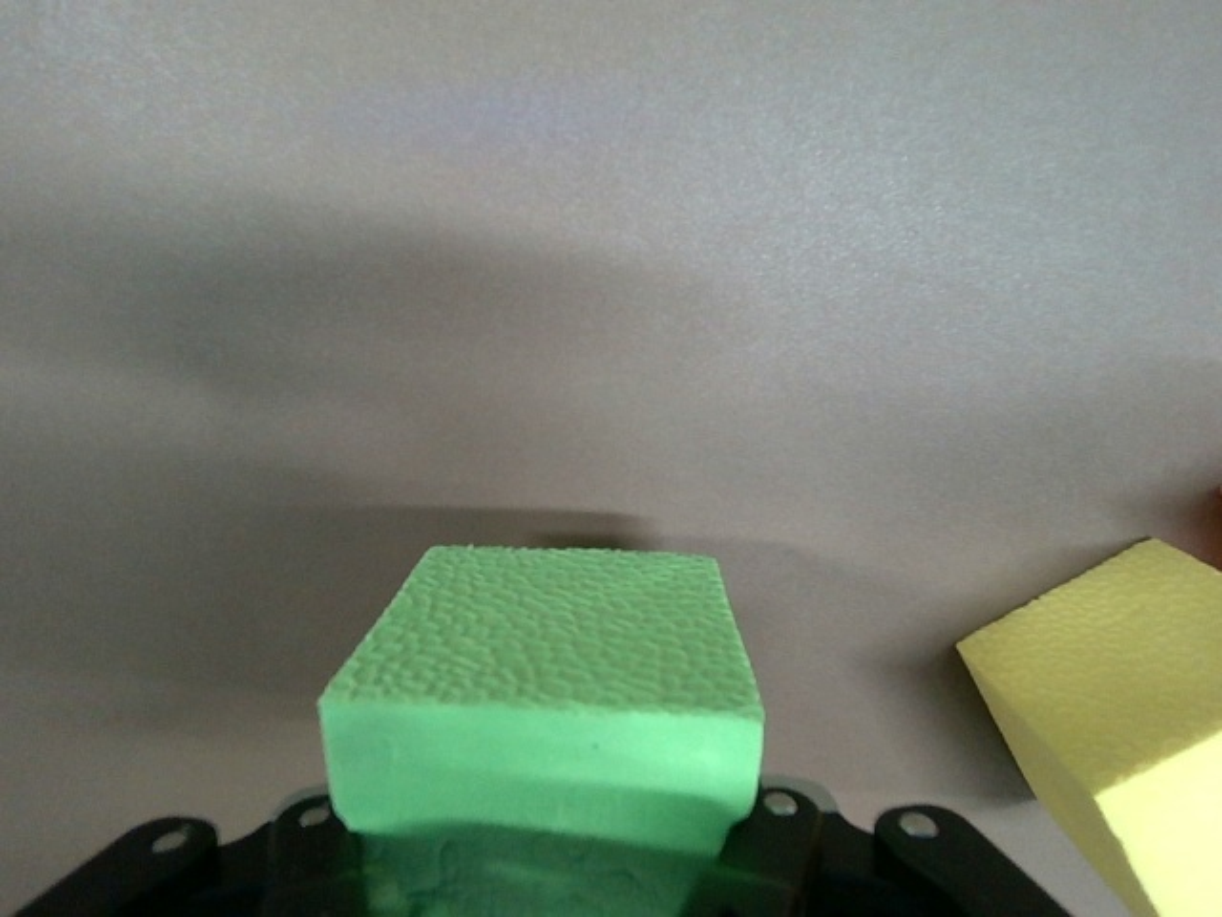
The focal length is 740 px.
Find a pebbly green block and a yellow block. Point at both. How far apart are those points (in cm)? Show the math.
Pebbly green block: pixel (562, 692), depth ≈ 10.1 cm
Yellow block: pixel (1096, 677), depth ≈ 16.8 cm
Gap across the image ≈ 11.9 cm
Depth gap = 16.8 - 10.1 = 6.7 cm
Total distance = sqrt(gap across the image^2 + depth gap^2) = sqrt(11.9^2 + 6.7^2) = 13.7 cm
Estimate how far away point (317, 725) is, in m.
0.200
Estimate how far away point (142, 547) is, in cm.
18.4
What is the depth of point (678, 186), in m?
0.165
